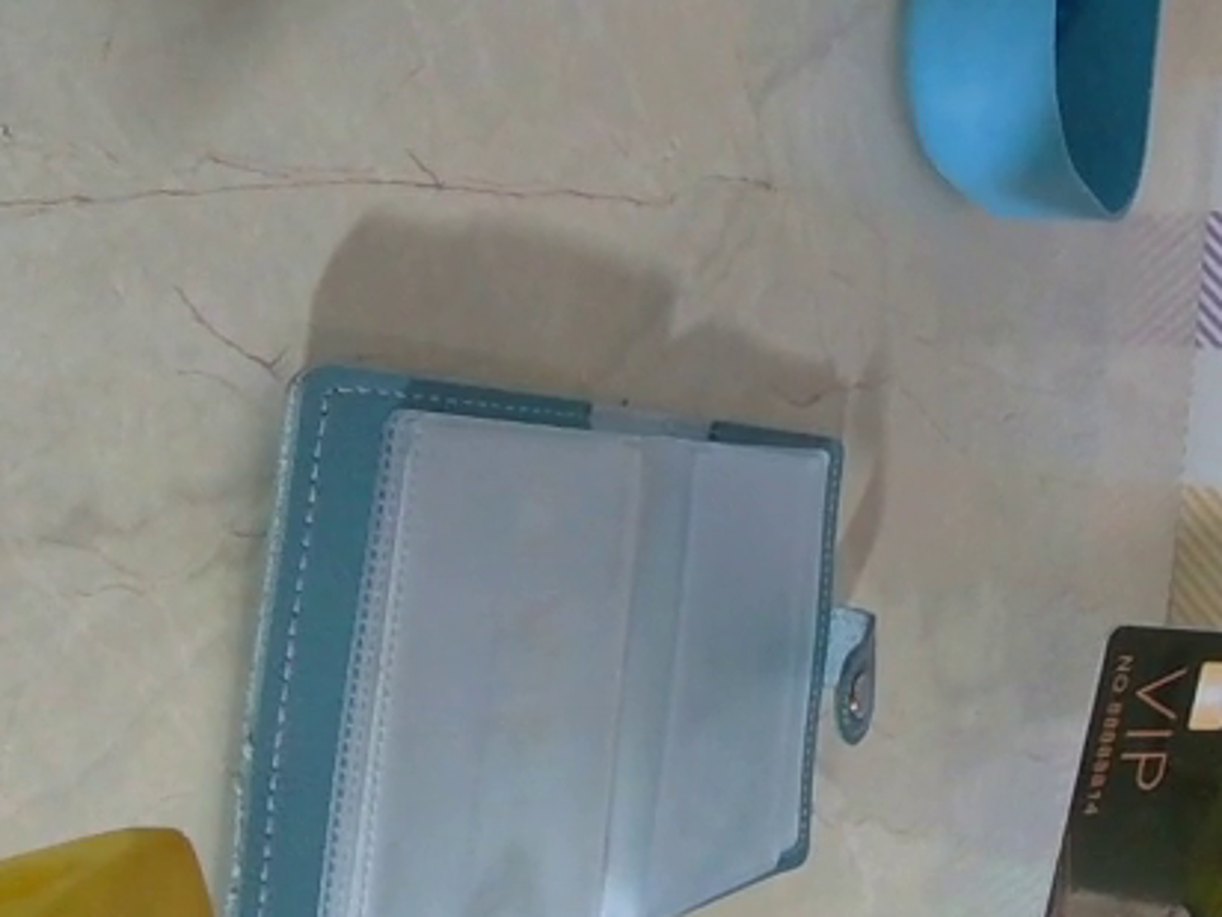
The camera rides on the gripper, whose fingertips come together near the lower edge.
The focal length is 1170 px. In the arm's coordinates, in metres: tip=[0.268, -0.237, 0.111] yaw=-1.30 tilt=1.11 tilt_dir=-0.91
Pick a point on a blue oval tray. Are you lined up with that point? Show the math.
Blue oval tray: pixel (1033, 1)
Where the gripper would land if lowered straight down: (91, 714)
Gap right in the picture ≈ 0.203 m
Gap up in the picture ≈ 0.121 m
Picture right, in the arm's axes = (cos(yaw), sin(yaw)) = (cos(-1.30), sin(-1.30)) = (0.267, -0.964)
Picture up, in the arm's axes = (-sin(yaw), cos(yaw)) = (0.964, 0.267)
Move = gap right × picture right + gap up × picture up = 0.203 × (0.267, -0.964) + 0.121 × (0.964, 0.267) = (0.171, -0.163) m
Goal = tip + move = (0.268, -0.237) + (0.171, -0.163) = (0.439, -0.400) m
Length of the move = √(0.171² + (-0.163)²) = 0.236 m
Lined up (within 0.02 m)? 0.236 ≥ 0.02, so no
